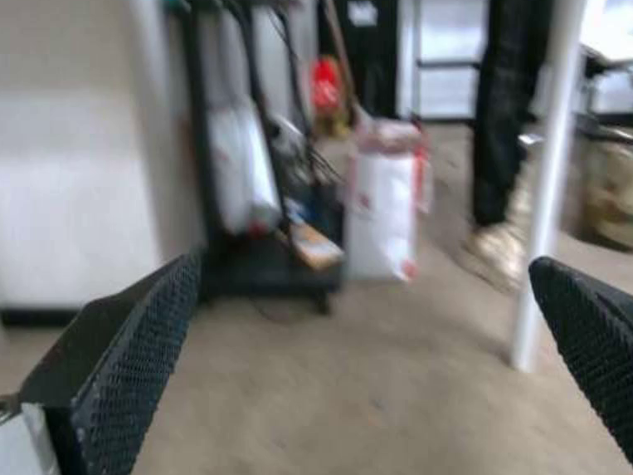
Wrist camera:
- Between pixel column 229, row 62 and pixel column 104, row 139, what's the distance? (in cm) Round it. Digits only.
= 38
- Which is nearer to us in this shot, pixel column 447, row 383 or pixel column 501, row 112?
= pixel column 447, row 383
- Let me know the depth of pixel column 98, row 90. (in cm) Round it. Digits only.
= 83
- Report the depth value at pixel column 119, row 108. (in cm) Round it. Digits only.
= 84
- How far away does pixel column 104, row 139 sit from the point where this was shot? (in cm) Round it. Digits only.
= 86
- pixel column 348, row 25 or pixel column 229, row 62 nearer to camera
= pixel column 229, row 62
